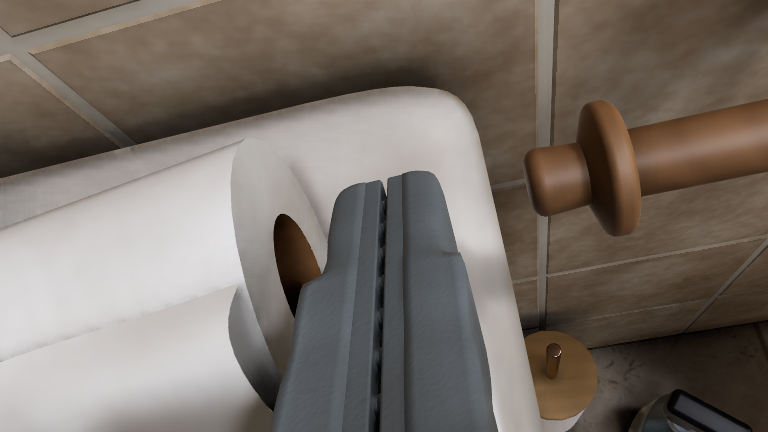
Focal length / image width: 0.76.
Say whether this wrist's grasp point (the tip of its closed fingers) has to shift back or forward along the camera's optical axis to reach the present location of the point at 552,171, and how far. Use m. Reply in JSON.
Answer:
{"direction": "back", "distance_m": 0.024}

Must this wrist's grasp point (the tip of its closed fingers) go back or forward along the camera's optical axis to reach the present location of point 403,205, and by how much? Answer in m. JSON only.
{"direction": "back", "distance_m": 0.035}

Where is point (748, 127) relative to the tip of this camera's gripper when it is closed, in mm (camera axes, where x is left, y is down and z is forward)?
(-69, -8, -30)

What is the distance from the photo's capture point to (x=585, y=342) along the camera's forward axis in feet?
2.724

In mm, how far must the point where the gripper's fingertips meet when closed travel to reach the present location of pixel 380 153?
83

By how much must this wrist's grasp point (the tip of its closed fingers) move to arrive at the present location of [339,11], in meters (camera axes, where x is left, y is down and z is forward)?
(0.020, -0.068, 0.076)

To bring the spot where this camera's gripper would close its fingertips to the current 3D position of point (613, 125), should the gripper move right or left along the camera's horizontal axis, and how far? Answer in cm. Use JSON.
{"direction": "right", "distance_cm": 4.2}

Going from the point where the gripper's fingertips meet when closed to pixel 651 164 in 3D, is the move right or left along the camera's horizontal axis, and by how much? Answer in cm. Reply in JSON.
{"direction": "right", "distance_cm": 5.1}

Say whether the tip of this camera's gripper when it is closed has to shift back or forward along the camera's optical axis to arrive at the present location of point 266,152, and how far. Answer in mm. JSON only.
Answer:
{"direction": "forward", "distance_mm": 25}

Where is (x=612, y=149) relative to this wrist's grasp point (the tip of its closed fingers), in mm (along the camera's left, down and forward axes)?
(-41, -4, -32)

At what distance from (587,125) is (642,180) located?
0.016 metres

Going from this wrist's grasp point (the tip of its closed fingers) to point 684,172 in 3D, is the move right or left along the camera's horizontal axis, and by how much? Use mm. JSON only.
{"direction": "right", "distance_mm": 58}

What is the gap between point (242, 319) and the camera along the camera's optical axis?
0.123m

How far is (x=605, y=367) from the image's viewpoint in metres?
0.859

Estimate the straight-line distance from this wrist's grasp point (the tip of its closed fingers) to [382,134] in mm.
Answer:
88

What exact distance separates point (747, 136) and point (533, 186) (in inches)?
1.67

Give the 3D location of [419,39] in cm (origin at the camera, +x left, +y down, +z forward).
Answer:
(-1.5, -7.3, 24.0)

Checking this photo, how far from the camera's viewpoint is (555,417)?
61.2cm

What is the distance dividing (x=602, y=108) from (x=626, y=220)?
23 mm

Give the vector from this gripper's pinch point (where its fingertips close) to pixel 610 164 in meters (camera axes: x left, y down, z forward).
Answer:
(-0.041, -0.001, -0.032)
